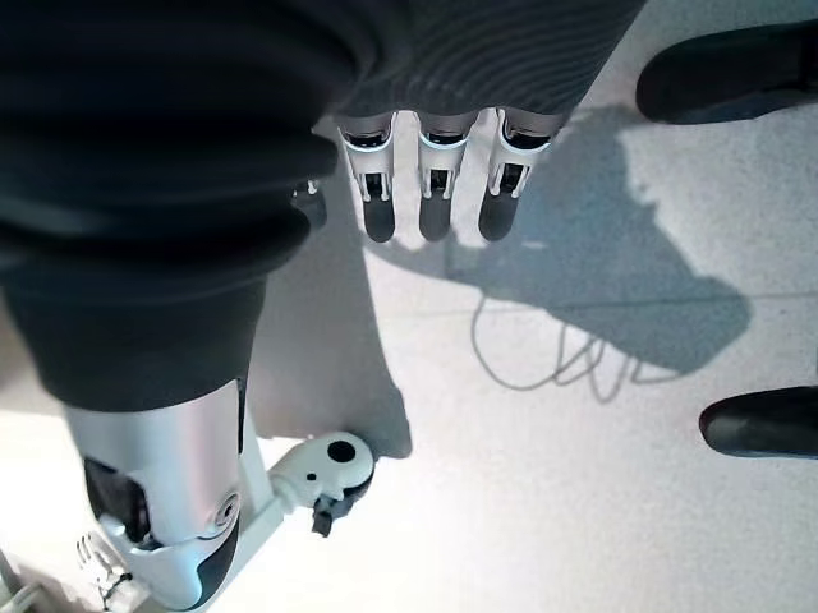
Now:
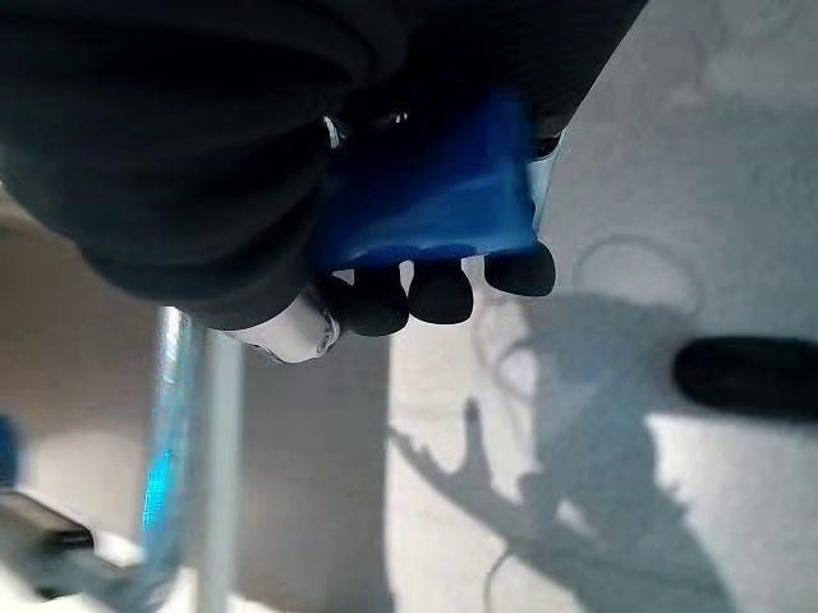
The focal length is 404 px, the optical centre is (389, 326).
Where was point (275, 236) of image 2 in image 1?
on the gripper
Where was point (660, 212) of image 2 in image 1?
out of view
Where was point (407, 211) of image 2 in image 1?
moved
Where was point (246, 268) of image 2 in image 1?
on the gripper
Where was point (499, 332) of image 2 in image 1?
hidden
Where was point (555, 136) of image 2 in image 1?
on the gripper
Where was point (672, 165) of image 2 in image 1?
out of view
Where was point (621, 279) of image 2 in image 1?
out of view
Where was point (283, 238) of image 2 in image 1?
on the gripper
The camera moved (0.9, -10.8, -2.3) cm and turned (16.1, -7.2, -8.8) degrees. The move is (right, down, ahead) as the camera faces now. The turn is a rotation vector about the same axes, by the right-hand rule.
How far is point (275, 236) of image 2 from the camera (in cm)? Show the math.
Match in image 1: it moves with the camera, so can't triangulate
Depth: about 7.2 cm
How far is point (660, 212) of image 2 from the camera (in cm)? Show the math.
Match in image 1: out of view, so can't triangulate
Depth: about 40.6 cm
